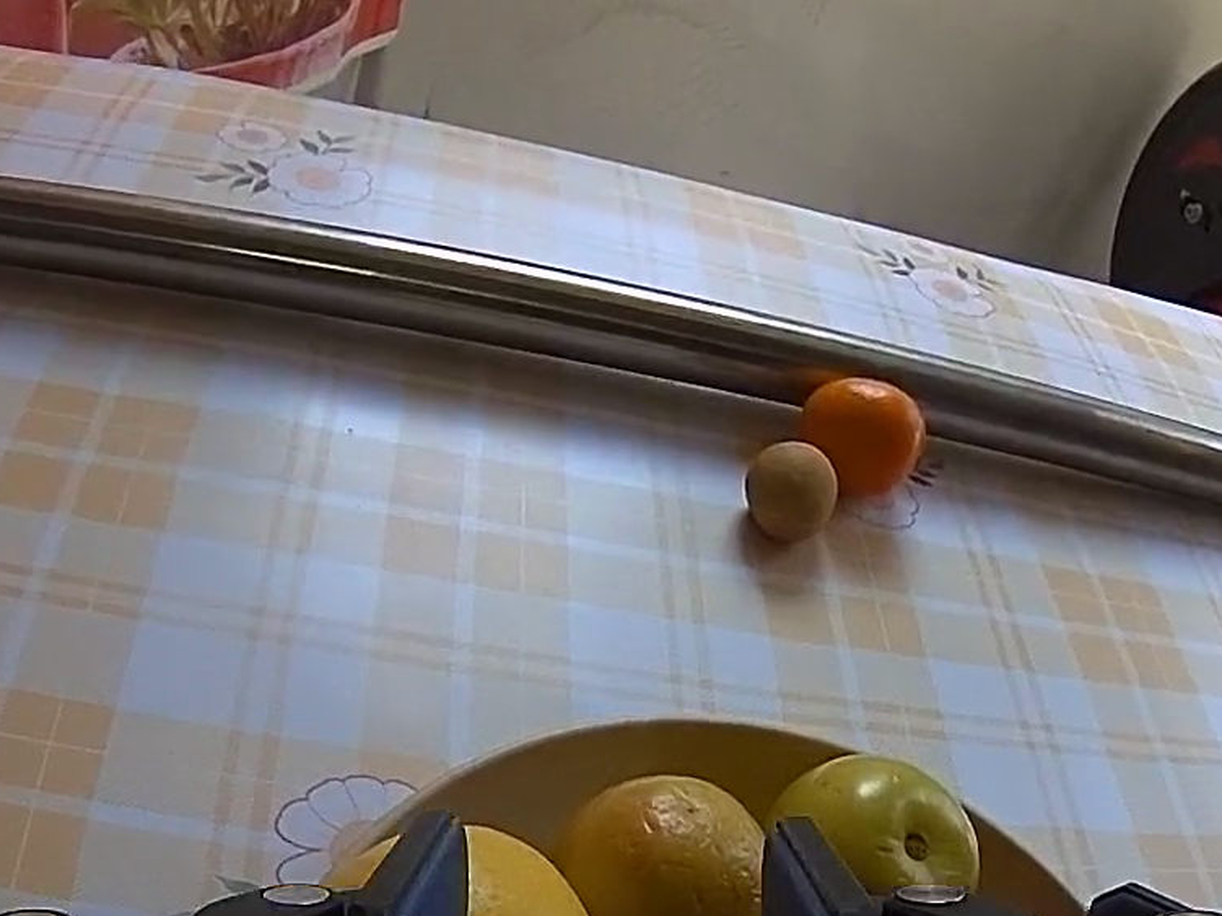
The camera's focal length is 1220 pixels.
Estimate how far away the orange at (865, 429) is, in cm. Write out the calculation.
True size: about 3.7 cm
Edges: (830, 383), (904, 480)
Size in pixels = sqrt((904 - 830)^2 + (480 - 383)^2) = 122 px
Distance = focal length * true size / size in pixels = 1220 * 3.7 / 122 = 37.0 cm
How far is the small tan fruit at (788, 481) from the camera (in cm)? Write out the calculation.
True size: about 2.8 cm
Edges: (776, 443), (807, 537)
Size in pixels = sqrt((807 - 776)^2 + (537 - 443)^2) = 99 px
Distance = focal length * true size / size in pixels = 1220 * 2.8 / 99 = 34.5 cm
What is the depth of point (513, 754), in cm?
24.2
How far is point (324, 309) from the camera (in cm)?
35.8
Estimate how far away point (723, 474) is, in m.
0.369
